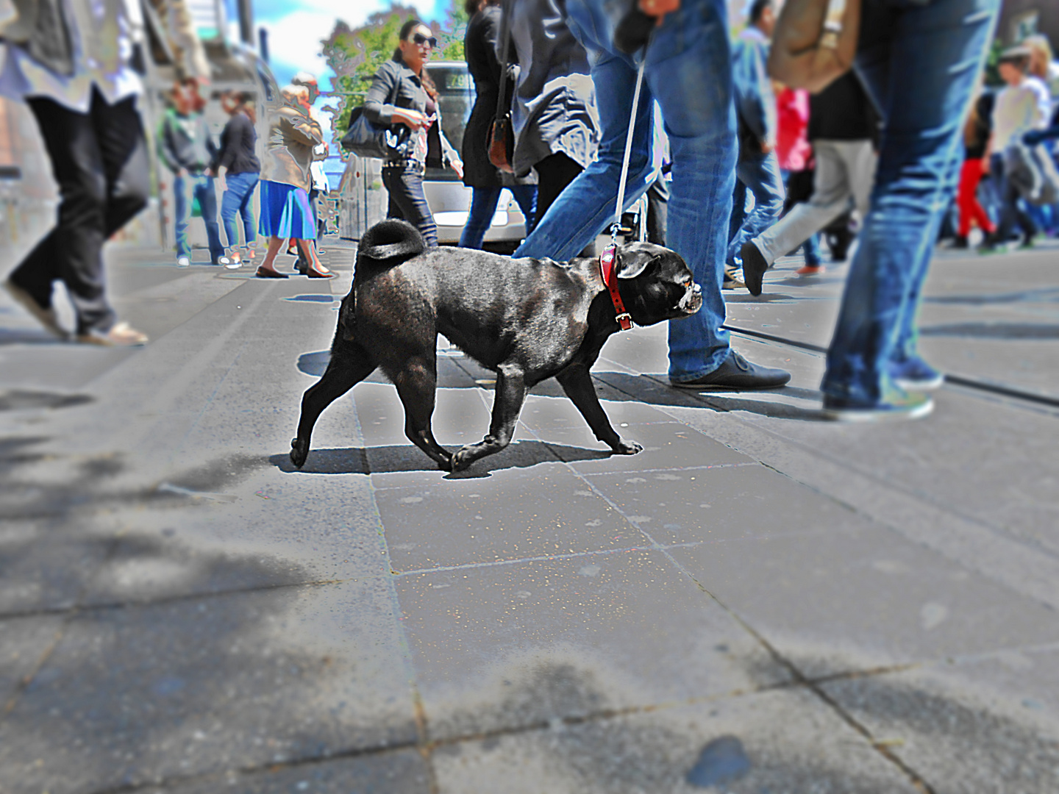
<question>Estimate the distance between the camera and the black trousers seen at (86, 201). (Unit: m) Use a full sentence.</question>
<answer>Measured from the camera, the black trousers seen at (86, 201) are 3.39 m away.</answer>
